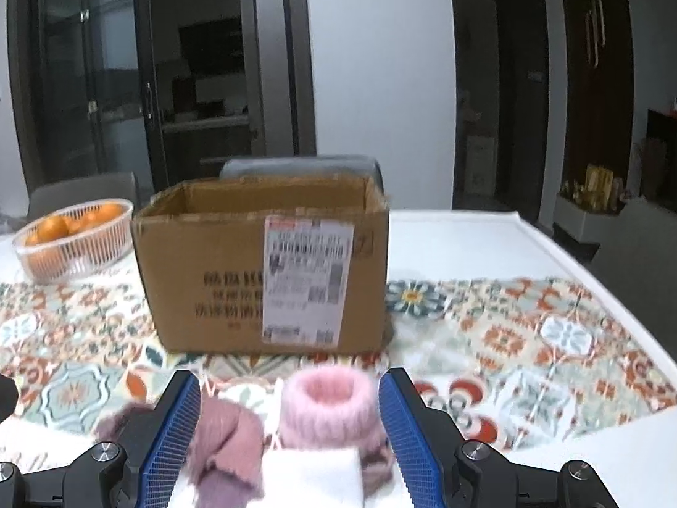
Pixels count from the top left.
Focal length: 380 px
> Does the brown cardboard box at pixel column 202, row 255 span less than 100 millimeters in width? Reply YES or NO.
NO
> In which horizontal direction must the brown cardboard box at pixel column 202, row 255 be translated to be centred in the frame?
right
